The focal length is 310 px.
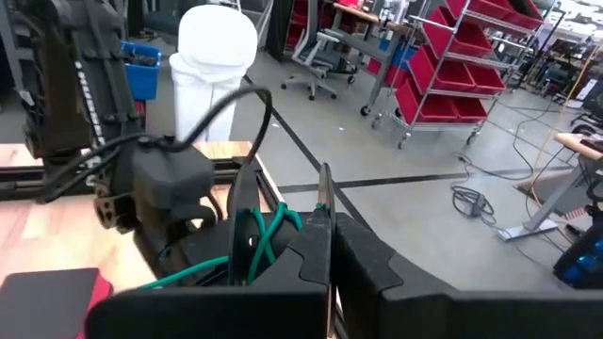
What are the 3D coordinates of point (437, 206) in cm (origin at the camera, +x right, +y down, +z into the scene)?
(100.0, 26.5, 225.1)

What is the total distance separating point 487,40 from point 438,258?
215.5cm

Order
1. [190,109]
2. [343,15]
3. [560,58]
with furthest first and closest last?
1. [560,58]
2. [343,15]
3. [190,109]

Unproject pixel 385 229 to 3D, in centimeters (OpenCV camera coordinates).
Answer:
(51.8, 36.4, 190.1)

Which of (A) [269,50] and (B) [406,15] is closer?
(B) [406,15]

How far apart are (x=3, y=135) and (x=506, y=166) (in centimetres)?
412.3

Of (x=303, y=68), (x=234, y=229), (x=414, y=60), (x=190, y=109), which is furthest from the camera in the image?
(x=303, y=68)

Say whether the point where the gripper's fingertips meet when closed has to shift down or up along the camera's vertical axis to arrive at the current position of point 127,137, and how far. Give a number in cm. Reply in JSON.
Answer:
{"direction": "up", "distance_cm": 5.1}

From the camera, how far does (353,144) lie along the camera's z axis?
279.5 cm

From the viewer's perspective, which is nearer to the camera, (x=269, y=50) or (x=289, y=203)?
(x=289, y=203)

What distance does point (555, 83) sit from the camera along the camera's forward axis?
4.982 metres

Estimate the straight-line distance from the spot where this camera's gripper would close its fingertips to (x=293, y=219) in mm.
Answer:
16

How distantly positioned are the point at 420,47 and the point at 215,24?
2.024 m

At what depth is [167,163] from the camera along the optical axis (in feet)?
0.833

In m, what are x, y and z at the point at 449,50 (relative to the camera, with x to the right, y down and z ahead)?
(1.255, -1.032, 2.578)

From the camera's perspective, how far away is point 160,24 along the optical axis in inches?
110.18

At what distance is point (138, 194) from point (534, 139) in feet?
16.738

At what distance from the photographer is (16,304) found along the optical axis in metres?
0.333

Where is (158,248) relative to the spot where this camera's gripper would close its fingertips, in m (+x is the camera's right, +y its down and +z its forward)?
(-0.140, 0.051, 0.163)

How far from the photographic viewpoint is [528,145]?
3854mm

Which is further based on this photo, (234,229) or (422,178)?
(422,178)

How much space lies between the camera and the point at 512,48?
10.234 feet

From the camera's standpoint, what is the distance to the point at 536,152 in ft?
12.235

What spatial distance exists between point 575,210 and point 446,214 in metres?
1.065

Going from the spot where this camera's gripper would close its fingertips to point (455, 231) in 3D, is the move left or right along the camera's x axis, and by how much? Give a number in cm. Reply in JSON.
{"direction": "right", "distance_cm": 102.8}

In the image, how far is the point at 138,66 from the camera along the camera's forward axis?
167.0cm

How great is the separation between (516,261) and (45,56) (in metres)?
2.415
